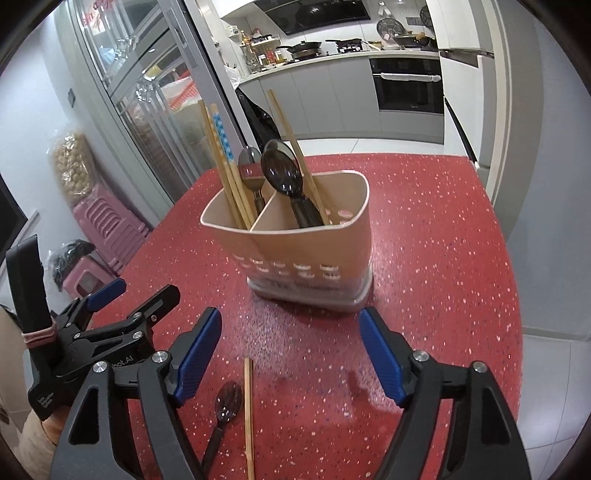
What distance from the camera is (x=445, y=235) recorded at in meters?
0.27

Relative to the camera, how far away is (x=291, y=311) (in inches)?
10.64

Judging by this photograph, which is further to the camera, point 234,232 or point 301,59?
point 301,59

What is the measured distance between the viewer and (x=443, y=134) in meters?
1.33

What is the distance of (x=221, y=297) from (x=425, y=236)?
12.05 inches

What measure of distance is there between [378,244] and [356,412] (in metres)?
0.21

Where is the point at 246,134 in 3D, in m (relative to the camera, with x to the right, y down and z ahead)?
(-0.124, -0.346, 0.594)

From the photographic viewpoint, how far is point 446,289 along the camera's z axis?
0.22 meters

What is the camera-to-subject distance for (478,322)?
17.6cm

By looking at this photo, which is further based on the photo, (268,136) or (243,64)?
(243,64)

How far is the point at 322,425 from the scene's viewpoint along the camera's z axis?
17.1 cm

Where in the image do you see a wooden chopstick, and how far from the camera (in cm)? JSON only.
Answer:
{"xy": [249, 413], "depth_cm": 19.2}

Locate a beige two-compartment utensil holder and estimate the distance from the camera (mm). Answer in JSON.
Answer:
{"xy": [295, 243], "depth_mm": 177}

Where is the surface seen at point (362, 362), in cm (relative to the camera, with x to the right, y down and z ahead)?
(7.5, 11.2, 20.3)

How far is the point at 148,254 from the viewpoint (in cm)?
47.4

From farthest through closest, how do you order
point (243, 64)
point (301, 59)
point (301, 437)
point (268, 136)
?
1. point (243, 64)
2. point (301, 59)
3. point (268, 136)
4. point (301, 437)

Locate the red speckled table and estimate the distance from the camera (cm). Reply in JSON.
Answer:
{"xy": [424, 229], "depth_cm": 28.5}

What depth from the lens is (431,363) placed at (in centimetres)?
6.2

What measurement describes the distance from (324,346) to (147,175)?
1.16 m

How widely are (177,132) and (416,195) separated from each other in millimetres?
811

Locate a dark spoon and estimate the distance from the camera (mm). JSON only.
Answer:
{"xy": [225, 410], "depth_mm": 192}
